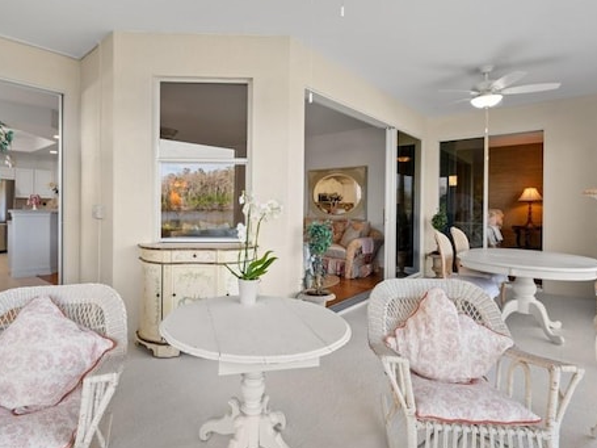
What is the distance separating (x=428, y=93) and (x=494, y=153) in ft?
7.52

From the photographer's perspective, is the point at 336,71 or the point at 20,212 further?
the point at 336,71

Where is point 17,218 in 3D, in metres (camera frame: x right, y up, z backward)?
(-2.71, 0.05, -3.13)

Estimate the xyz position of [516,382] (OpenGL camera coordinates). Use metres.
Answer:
(1.51, -1.11, -2.74)

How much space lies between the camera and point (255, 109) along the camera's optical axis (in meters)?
3.12

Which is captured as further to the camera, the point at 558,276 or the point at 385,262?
the point at 385,262

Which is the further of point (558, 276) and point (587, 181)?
point (587, 181)

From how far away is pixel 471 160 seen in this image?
5.92 metres

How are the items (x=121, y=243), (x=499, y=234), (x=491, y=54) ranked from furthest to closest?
(x=499, y=234), (x=491, y=54), (x=121, y=243)

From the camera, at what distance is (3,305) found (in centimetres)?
146

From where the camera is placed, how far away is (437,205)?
20.3 ft

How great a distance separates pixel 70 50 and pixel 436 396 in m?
3.97

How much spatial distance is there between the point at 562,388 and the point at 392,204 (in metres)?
2.98

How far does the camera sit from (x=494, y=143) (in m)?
6.12

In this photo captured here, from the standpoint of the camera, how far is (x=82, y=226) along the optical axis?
3354 mm

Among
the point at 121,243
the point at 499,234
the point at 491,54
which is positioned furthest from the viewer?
the point at 499,234

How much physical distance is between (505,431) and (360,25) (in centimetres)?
286

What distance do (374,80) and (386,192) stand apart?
1.63m

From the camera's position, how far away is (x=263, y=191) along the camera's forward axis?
3.19 meters

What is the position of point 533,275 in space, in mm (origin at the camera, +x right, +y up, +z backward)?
(1841, -398, -3073)

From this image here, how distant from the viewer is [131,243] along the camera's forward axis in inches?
117

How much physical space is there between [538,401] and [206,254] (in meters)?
2.39

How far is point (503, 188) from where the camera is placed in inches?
250
